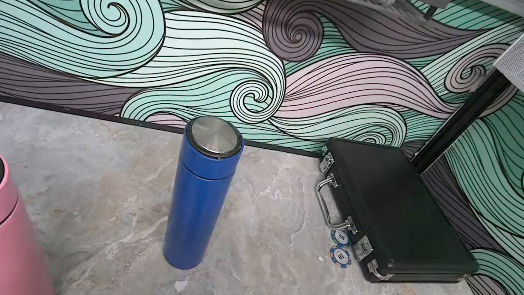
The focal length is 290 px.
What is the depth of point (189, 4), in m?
0.504
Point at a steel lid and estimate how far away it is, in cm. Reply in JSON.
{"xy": [215, 138], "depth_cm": 29.9}
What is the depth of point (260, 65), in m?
0.589
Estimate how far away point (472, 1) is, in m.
0.522
